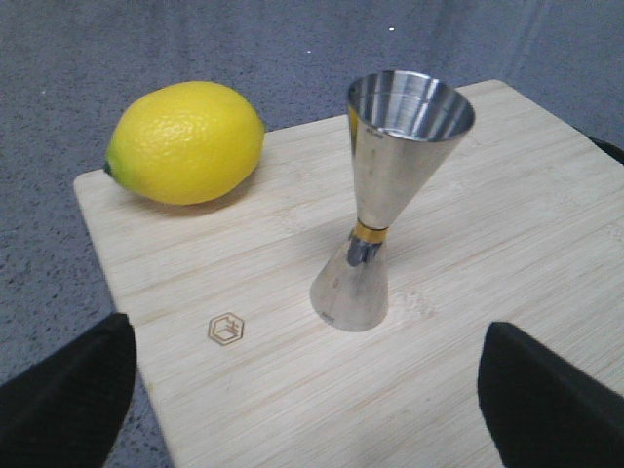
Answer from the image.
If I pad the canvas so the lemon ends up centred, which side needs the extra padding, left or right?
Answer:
Left
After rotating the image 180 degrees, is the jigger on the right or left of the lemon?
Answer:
Left
